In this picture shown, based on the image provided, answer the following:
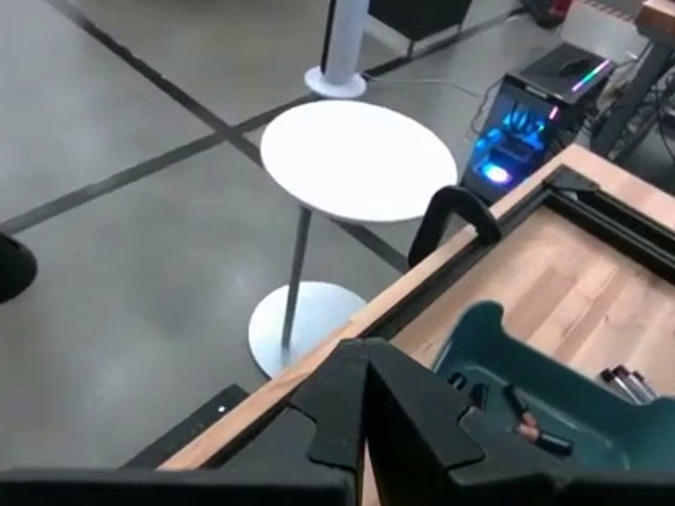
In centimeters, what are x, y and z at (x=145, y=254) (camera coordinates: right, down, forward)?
(-62.0, 0.6, 168.0)

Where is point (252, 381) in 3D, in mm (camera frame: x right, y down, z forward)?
(-234, 354, 1432)

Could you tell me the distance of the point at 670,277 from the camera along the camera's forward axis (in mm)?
654

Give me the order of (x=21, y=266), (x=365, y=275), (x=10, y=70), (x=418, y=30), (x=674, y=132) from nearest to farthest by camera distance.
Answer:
(x=21, y=266)
(x=365, y=275)
(x=10, y=70)
(x=674, y=132)
(x=418, y=30)

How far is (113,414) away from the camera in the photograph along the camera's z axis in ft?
4.260

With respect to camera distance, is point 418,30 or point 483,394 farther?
point 418,30

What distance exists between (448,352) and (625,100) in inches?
57.03

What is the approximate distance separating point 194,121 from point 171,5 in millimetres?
1158

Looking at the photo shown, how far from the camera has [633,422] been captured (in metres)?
0.483

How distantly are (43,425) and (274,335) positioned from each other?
2.034ft

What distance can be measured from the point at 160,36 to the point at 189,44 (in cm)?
16.0

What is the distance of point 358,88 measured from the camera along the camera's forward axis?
2.631m

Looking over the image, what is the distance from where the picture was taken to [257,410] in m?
0.432

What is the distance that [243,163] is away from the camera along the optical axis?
2.095 meters

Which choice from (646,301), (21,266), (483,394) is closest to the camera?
(483,394)

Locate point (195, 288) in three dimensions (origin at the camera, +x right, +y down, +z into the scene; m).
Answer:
(-0.440, 0.112, 1.619)

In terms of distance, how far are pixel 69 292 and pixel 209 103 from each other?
1164mm

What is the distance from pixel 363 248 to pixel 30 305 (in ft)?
3.483

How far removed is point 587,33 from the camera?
3511mm

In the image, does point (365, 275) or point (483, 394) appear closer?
point (483, 394)

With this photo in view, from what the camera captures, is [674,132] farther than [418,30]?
No

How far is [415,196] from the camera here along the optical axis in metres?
1.019

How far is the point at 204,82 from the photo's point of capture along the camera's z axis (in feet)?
8.150
